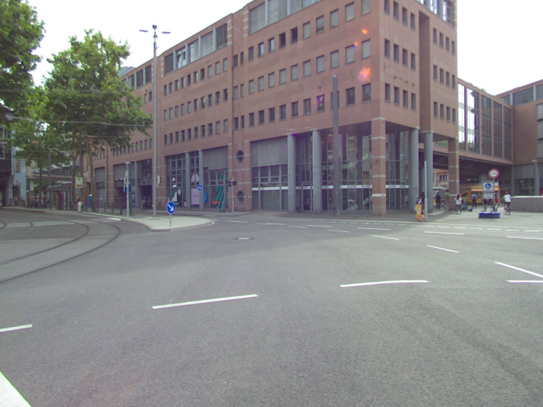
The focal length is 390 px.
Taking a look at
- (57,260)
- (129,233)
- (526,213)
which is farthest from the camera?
(526,213)

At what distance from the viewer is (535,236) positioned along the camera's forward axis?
15.5 meters

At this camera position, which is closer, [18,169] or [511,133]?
[18,169]

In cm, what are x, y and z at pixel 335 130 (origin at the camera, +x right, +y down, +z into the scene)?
(461, -523, 2843)

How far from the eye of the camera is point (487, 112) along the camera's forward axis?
7312 cm

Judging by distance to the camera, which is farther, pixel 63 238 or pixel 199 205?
pixel 199 205

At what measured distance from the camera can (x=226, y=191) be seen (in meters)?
40.8

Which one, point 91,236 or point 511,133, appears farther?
point 511,133

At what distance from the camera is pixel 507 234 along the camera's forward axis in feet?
53.0

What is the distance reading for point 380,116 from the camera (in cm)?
2791

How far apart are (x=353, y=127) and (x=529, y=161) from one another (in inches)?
2138

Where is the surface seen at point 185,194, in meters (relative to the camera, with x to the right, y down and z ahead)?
(-10.34, -1.06, 45.56)

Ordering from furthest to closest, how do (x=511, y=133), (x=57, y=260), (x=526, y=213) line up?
(x=511, y=133) > (x=526, y=213) > (x=57, y=260)

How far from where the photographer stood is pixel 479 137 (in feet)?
196

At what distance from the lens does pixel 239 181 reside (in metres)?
39.0

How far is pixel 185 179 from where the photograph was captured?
46216 mm

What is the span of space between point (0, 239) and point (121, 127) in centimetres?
2148

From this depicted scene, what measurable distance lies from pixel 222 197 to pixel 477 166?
46091mm

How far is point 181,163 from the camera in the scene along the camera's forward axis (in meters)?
51.4

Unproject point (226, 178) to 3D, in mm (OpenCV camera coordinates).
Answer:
(-4849, -2597, 40709)

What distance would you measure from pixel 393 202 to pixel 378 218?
1008 cm

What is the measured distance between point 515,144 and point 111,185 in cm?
7100

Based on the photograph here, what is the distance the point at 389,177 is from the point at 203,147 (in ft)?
68.0
